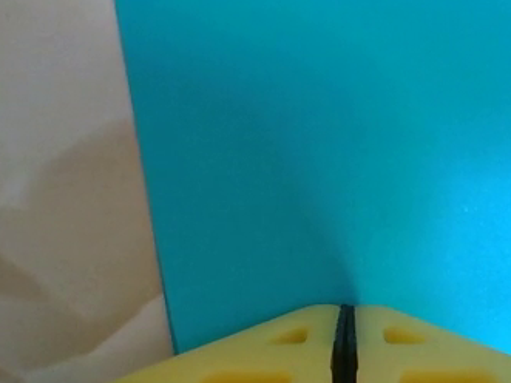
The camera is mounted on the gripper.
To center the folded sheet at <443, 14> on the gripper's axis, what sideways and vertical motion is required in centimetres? Right by 1 cm and up by 4 cm.
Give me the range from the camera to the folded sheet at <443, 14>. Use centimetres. 9 cm.
